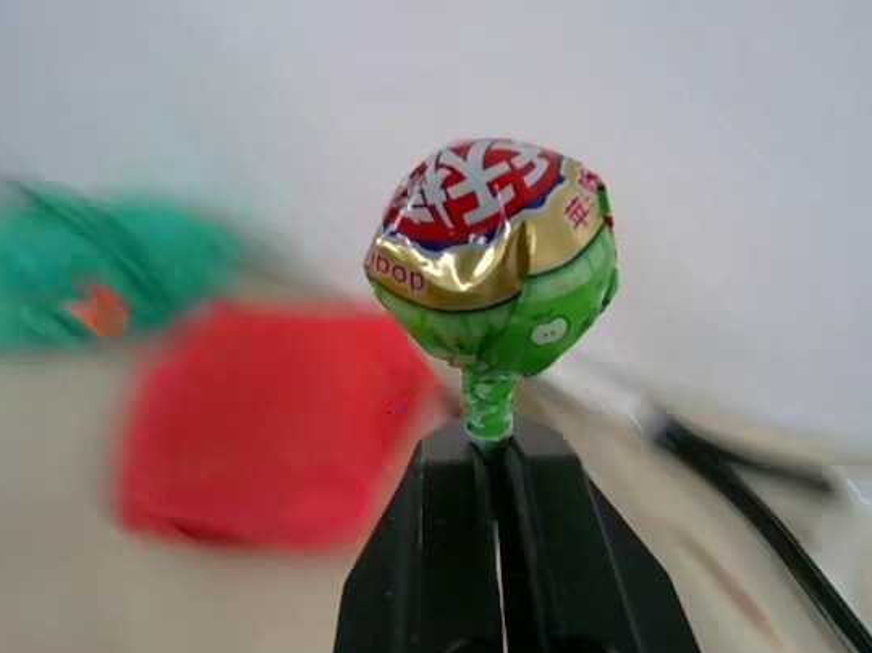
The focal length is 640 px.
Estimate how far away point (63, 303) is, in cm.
57.3
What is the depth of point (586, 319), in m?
0.081
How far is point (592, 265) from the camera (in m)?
0.078
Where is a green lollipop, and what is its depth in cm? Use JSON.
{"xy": [492, 261], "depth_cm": 7.4}
